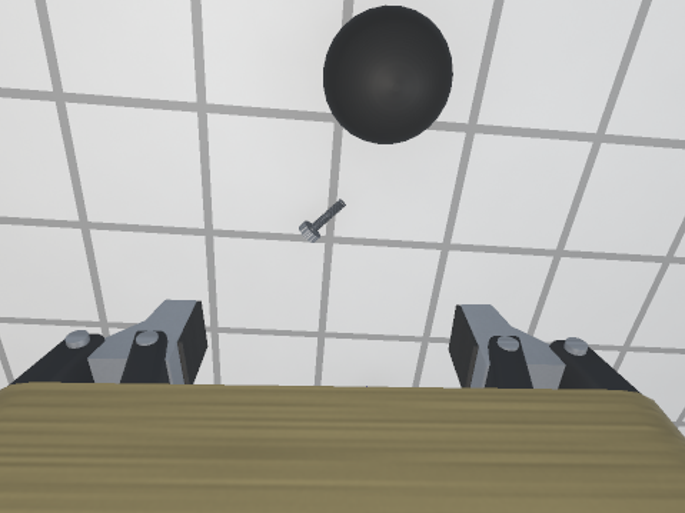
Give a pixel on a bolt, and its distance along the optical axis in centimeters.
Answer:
(321, 222), 19.2 centimeters

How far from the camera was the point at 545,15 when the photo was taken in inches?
6.50

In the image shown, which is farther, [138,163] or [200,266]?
[200,266]

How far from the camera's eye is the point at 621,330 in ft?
0.769

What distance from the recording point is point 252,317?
221 millimetres

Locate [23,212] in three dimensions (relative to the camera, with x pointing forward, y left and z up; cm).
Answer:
(19.1, 13.5, 1.9)

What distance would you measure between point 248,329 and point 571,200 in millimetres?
160

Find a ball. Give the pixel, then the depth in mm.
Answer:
(388, 75), 132 mm

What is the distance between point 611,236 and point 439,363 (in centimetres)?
10.1

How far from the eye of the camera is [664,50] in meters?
0.172

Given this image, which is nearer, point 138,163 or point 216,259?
point 138,163

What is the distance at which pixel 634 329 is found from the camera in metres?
0.234

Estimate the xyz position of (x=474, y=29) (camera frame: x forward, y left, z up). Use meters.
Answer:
(0.166, -0.048, 0.082)

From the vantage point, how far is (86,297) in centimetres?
21.2

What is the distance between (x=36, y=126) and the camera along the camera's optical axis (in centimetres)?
17.5

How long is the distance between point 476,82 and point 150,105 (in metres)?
0.125

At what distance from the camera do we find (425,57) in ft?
0.437

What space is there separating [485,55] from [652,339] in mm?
173
